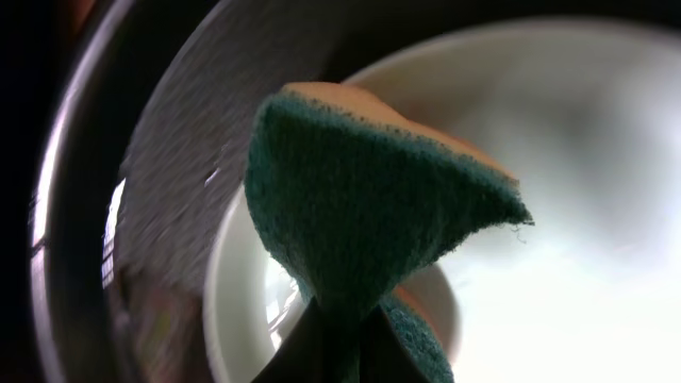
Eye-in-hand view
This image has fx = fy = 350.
which nearer pixel (131, 236) vs pixel (646, 109):
pixel (646, 109)
which nearer pixel (387, 362) vs pixel (200, 259):
pixel (387, 362)
pixel (211, 103) camera distance (inches):
4.5
pixel (151, 118) observed depth (inches):
4.7
depth to pixel (105, 180) (inches):
4.9
